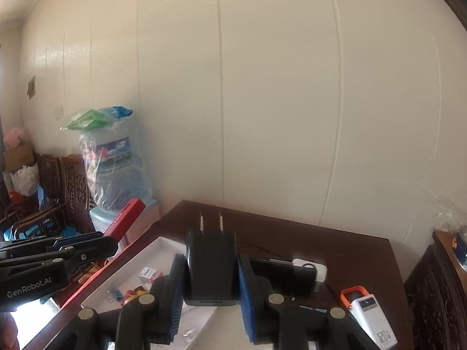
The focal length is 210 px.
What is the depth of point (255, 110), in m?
0.614
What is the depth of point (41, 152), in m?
1.516
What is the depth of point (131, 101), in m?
0.806
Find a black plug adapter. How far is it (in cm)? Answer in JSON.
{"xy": [211, 282], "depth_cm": 10.7}
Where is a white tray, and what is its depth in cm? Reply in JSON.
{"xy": [157, 256], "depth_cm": 56.0}
